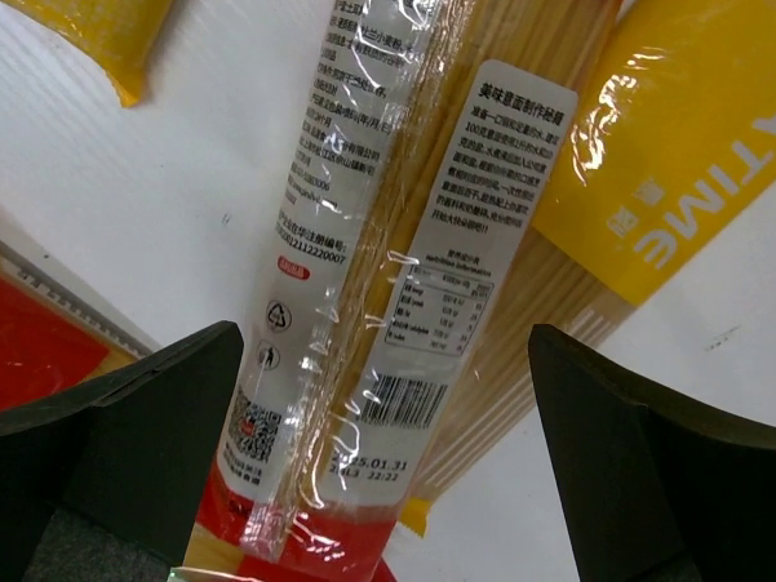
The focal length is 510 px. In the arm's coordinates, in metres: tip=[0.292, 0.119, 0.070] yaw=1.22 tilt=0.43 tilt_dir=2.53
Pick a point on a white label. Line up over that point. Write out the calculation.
White label: at (499, 161)
Spot straight below the gripper: (379, 312)
Gap right in the picture: about 0.036 m
Gap up in the picture: about 0.045 m
Picture right, in the arm's axes = (cos(yaw), sin(yaw)) = (cos(1.22), sin(1.22)) = (0.344, 0.939)
Picture up, in the arm's axes = (-sin(yaw), cos(yaw)) = (-0.939, 0.344)
Move = gap right * picture right + gap up * picture up = 0.036 * (0.344, 0.939) + 0.045 * (-0.939, 0.344) = (-0.030, 0.049) m
New position = tip + move = (0.292, 0.119) + (-0.030, 0.049) = (0.262, 0.168) m
Length of the move = sqrt((-0.030)^2 + 0.049^2) = 0.057 m
Lined up to begin with (within 0.02 m)? 0.057 >= 0.02, so no
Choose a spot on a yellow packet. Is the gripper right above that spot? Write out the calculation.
Yellow packet: at (109, 8)
Spot straight below the gripper: (379, 312)
Gap right in the picture: about -0.073 m
Gap up in the picture: about 0.086 m
Picture right, in the arm's axes = (cos(yaw), sin(yaw)) = (cos(1.22), sin(1.22)) = (0.344, 0.939)
Picture up, in the arm's axes = (-sin(yaw), cos(yaw)) = (-0.939, 0.344)
Move = gap right * picture right + gap up * picture up = -0.073 * (0.344, 0.939) + 0.086 * (-0.939, 0.344) = (-0.106, -0.039) m
New position = tip + move = (0.292, 0.119) + (-0.106, -0.039) = (0.186, 0.080) m
Length of the move = sqrt((-0.106)^2 + (-0.039)^2) = 0.113 m
Lined up (within 0.02 m)? 0.113 >= 0.02, so no
